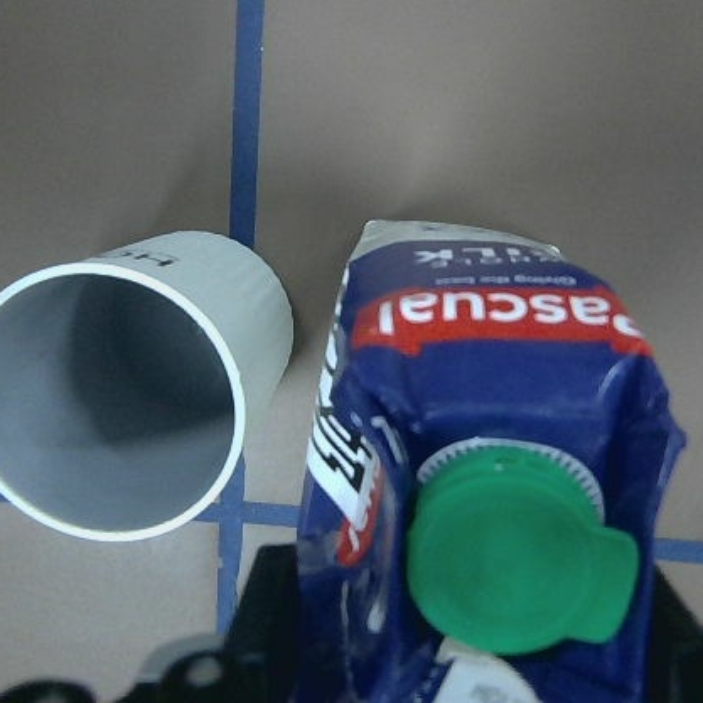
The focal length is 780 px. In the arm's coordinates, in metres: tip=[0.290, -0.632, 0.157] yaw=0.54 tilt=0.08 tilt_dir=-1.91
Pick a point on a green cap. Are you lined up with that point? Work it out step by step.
Green cap: pixel (521, 560)
Spot straight below the gripper: (448, 586)
Gap right in the picture ≈ 0.011 m
Gap up in the picture ≈ 0.026 m
Picture right, in the arm's axes = (cos(yaw), sin(yaw)) = (cos(0.54), sin(0.54)) = (0.858, 0.514)
Picture up, in the arm's axes = (-sin(yaw), cos(yaw)) = (-0.514, 0.858)
Move = gap right × picture right + gap up × picture up = 0.011 × (0.858, 0.514) + 0.026 × (-0.514, 0.858) = (-0.004, 0.028) m
Goal = tip + move = (0.290, -0.632) + (-0.004, 0.028) = (0.286, -0.604) m
Distance to move = √((-0.004)² + 0.028²) = 0.028 m
Lined up (within 0.02 m)? 0.028 ≥ 0.02, so no
